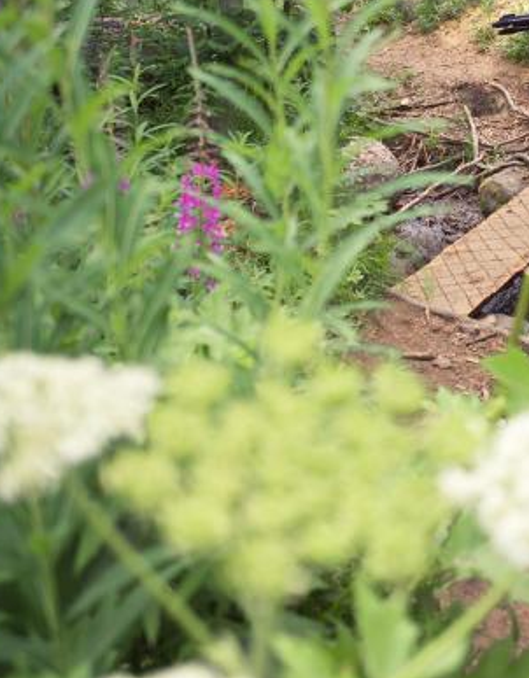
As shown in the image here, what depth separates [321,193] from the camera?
166 centimetres

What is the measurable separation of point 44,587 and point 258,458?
0.34m

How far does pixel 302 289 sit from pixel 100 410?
3.33 ft

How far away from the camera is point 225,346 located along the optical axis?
2103 millimetres

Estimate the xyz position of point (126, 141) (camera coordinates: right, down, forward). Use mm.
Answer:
(-558, -829, 4234)

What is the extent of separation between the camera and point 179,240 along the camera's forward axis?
228cm

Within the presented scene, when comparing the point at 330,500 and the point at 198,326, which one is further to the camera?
the point at 198,326

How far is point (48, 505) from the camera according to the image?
142cm

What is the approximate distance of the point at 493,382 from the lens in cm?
393

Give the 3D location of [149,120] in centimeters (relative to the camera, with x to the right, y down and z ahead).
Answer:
(-60, -119, 548)

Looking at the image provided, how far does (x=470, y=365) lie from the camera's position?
4.33 metres

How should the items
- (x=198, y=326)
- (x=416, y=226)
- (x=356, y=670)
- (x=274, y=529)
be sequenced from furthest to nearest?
(x=416, y=226) → (x=198, y=326) → (x=356, y=670) → (x=274, y=529)

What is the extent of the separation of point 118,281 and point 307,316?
30 centimetres

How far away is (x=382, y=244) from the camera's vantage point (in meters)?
4.94

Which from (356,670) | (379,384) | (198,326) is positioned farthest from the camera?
(198,326)

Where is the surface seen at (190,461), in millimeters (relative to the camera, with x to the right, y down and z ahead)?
(-89, 154, 1287)

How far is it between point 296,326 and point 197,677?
52 centimetres

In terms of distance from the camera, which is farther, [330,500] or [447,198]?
[447,198]

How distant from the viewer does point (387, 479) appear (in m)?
1.18

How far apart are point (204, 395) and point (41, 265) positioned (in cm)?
62

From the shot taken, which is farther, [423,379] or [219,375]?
[423,379]

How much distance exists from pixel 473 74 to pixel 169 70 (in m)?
2.90

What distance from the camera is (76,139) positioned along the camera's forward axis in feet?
4.57
